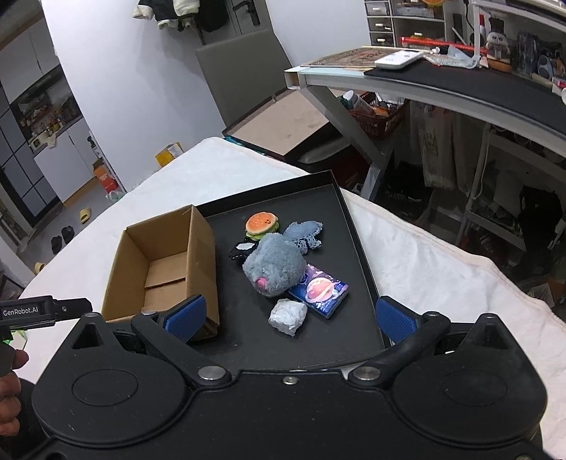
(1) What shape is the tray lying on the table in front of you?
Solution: The tray is rectangular, with a raised rim.
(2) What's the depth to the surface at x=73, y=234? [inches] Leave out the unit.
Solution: 63.7
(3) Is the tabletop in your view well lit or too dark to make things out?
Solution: The tabletop is well lit, and the things on it are easy to make out.
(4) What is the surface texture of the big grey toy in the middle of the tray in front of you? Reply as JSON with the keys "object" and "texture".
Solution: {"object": "big grey toy", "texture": "fluffy"}
